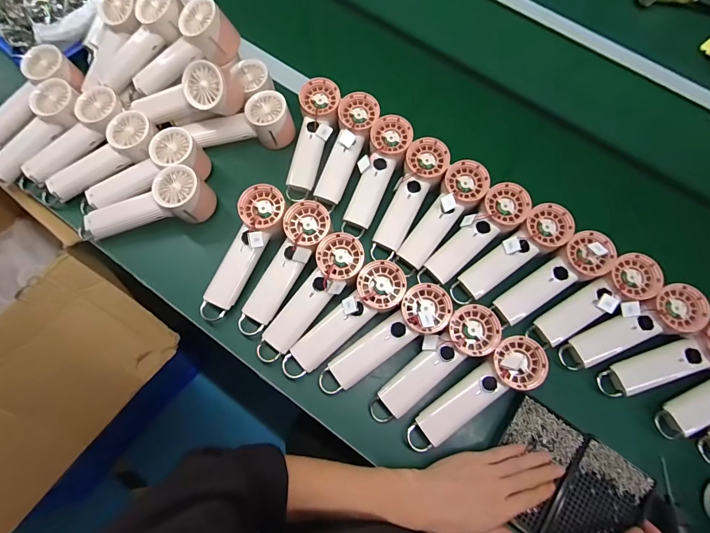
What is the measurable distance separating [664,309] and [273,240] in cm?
54.0

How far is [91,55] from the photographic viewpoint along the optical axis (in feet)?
2.007

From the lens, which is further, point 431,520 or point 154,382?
point 154,382

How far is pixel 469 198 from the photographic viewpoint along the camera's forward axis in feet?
1.711

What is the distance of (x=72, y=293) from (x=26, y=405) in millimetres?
175

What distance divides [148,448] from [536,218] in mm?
1199

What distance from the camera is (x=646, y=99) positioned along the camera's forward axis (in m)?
0.745

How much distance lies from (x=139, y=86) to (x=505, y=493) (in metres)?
0.749

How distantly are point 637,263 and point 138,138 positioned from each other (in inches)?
28.67

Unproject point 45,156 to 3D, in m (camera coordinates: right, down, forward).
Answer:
(-0.464, -0.165, 0.544)

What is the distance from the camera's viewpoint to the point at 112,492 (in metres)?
0.991

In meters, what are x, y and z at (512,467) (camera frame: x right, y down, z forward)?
(0.183, 0.233, 0.421)

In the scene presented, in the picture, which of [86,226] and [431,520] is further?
[86,226]

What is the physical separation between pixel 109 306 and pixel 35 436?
0.702 feet

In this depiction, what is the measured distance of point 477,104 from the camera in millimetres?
678

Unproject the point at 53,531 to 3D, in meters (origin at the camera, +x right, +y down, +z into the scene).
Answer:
(-0.710, 0.623, 0.853)

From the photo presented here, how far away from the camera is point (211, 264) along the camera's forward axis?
546mm

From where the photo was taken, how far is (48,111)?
545 mm

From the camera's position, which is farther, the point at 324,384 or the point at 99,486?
the point at 99,486

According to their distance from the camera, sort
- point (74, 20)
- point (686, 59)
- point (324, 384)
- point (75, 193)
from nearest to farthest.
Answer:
point (324, 384)
point (75, 193)
point (74, 20)
point (686, 59)

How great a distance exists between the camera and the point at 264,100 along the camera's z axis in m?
0.552

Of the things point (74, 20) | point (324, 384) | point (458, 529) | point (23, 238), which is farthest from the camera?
point (23, 238)

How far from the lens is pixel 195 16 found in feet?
1.708
